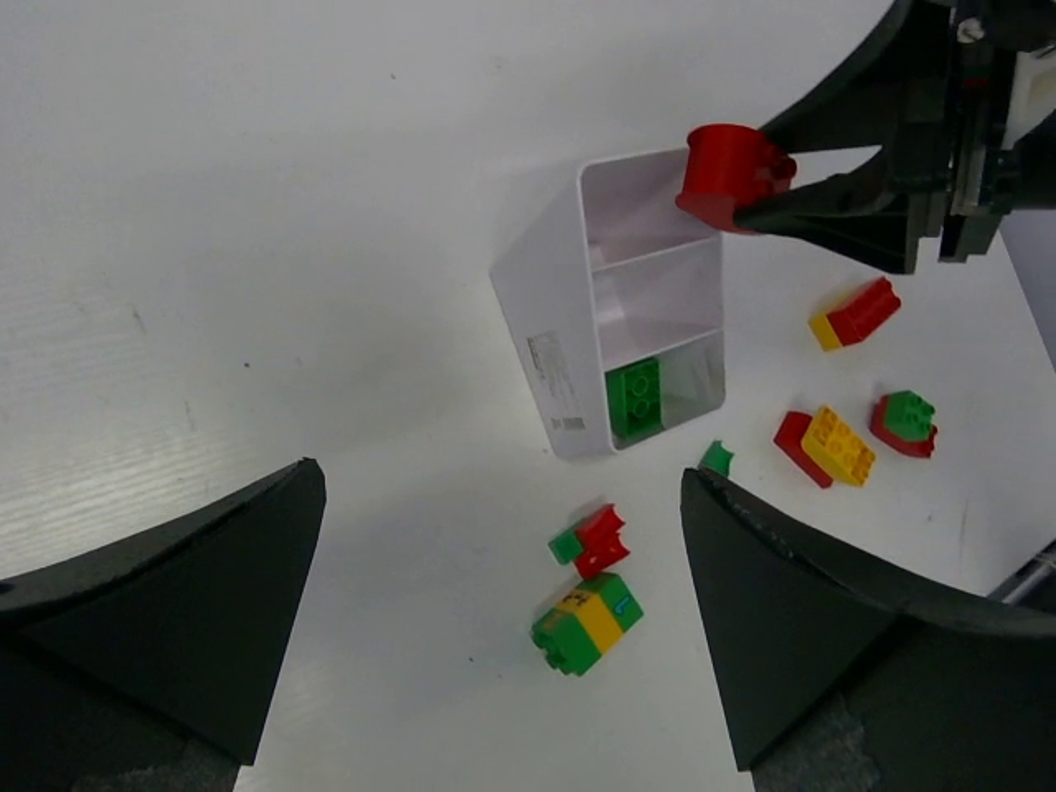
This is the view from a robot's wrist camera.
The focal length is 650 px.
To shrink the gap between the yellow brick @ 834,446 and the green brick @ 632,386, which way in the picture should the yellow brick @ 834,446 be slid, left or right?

Left

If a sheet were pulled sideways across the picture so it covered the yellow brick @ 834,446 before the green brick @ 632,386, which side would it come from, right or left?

Right

